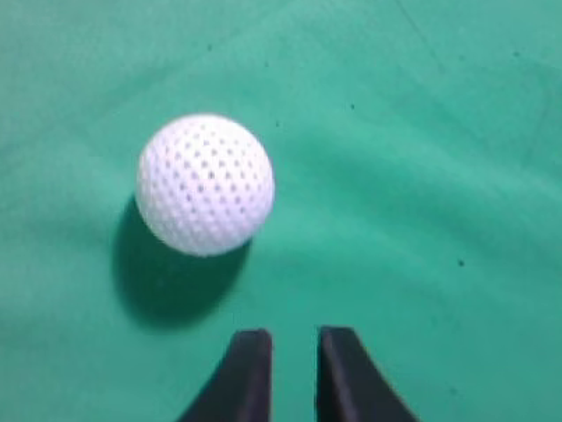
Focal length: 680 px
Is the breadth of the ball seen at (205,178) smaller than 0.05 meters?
yes
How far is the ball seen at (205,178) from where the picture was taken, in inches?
7.2 inches
